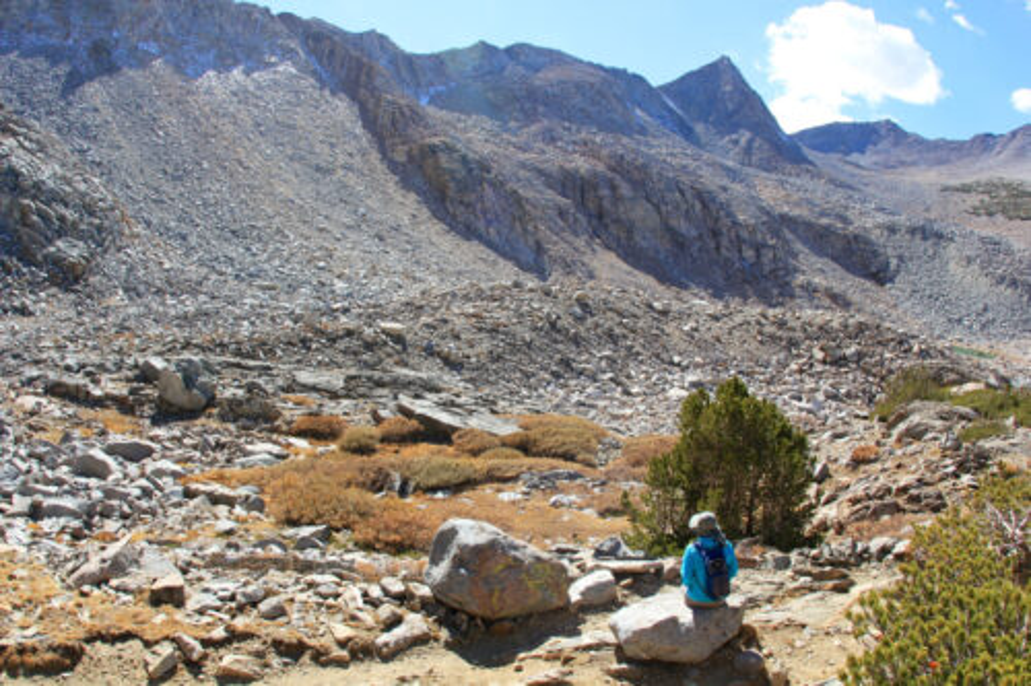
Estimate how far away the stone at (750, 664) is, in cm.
592.8
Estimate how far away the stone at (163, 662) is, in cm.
593.0
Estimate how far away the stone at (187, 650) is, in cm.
612.5
